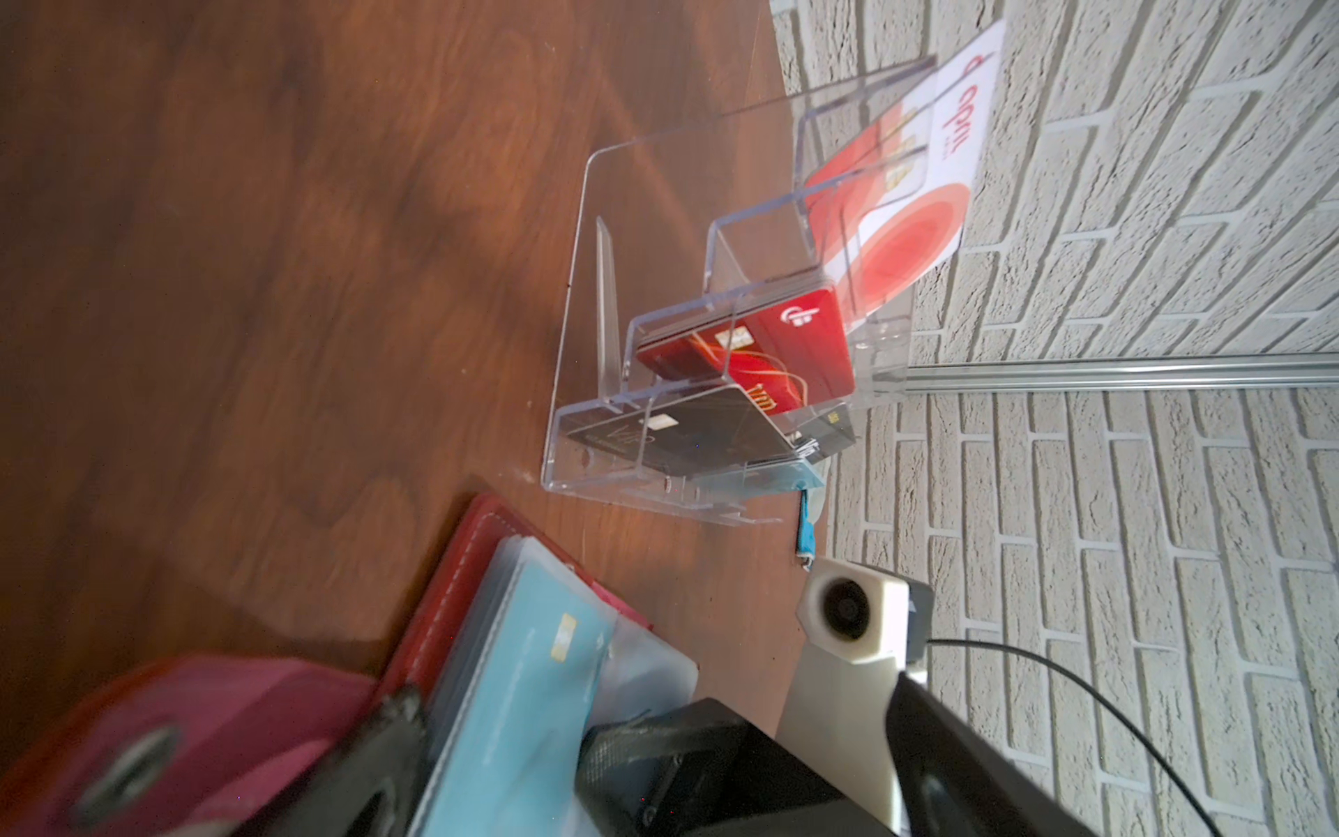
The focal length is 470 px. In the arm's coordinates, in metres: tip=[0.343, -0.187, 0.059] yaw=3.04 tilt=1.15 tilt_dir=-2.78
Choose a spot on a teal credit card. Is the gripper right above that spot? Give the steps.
Teal credit card: at (521, 688)
Spot straight below the gripper: (512, 665)
Error right in the image ≈ 0.003 m
Error up in the image ≈ -0.007 m
Image right, in the arm's axes = (cos(yaw), sin(yaw)) = (cos(3.04), sin(3.04)) = (-0.995, 0.101)
Image up, in the arm's axes = (-sin(yaw), cos(yaw)) = (-0.101, -0.995)
Move = error right · image right + error up · image up = 0.003 · (-0.995, 0.101) + (-0.007) · (-0.101, -0.995) = (-0.002, 0.007) m
Goal = tip + move = (0.343, -0.187) + (-0.002, 0.007) = (0.341, -0.180) m
Distance to move = √((-0.002)² + 0.007²) = 0.007 m
Lined up (within 0.02 m)? 0.007 < 0.02, so yes
